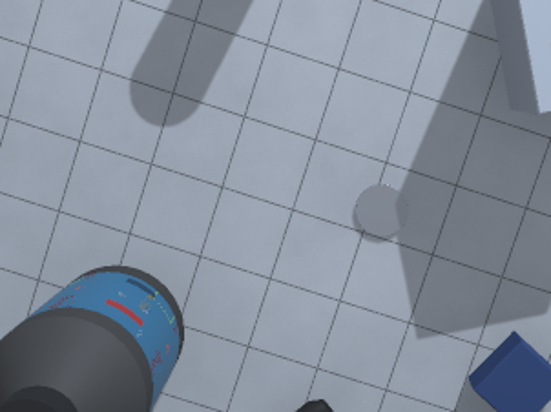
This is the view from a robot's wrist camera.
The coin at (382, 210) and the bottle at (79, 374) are 16.4 centimetres apart.
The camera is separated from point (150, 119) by 42.8 centimetres.
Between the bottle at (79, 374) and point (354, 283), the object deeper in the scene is point (354, 283).
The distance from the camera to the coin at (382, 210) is 42.6 centimetres.
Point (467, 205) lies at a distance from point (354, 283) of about 6.7 centimetres.
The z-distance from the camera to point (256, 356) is 44.2 centimetres.
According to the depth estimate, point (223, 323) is 44.1 centimetres from the camera.
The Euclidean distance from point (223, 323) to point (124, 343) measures 9.6 centimetres.
